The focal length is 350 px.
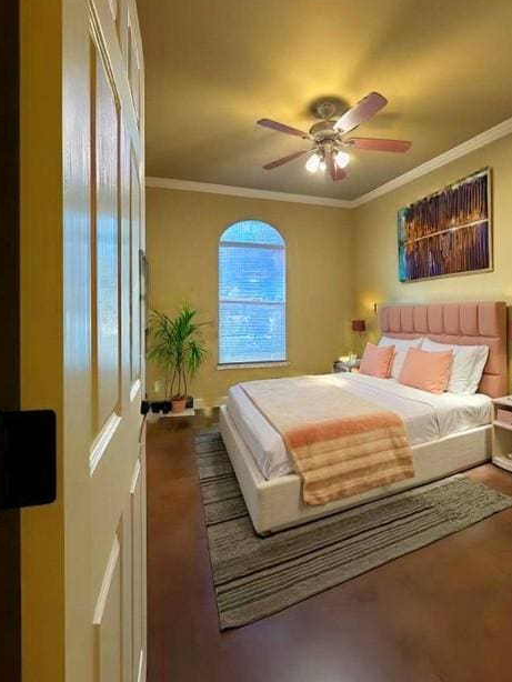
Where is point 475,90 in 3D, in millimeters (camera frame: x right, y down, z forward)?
(1678, -1915, 2391)

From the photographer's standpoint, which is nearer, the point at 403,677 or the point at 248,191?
the point at 403,677

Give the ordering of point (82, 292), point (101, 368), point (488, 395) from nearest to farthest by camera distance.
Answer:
point (82, 292) → point (101, 368) → point (488, 395)

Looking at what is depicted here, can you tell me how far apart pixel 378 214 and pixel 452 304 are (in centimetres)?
189

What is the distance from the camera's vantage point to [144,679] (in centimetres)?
130

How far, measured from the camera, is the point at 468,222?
3.33 meters

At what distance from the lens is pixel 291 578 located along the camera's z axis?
5.89 feet

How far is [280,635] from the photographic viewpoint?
152cm

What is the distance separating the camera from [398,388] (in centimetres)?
331

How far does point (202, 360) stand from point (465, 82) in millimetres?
3924

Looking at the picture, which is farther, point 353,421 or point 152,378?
point 152,378

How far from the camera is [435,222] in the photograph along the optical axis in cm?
370

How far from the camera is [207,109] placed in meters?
2.73

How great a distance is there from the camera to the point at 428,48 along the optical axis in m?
1.98

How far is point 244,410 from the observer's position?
281cm

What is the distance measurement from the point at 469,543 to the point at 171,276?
3.95 metres

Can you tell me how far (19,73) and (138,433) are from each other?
37.2 inches

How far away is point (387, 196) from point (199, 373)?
3502 millimetres

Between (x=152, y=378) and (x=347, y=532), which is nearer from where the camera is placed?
(x=347, y=532)

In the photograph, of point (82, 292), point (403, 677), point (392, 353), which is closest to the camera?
point (82, 292)

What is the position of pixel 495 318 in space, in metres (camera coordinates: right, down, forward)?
(2.16, -0.22, 3.01)

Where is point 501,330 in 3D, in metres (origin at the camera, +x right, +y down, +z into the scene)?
(2.22, -0.11, 3.03)

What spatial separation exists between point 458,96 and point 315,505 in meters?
3.15
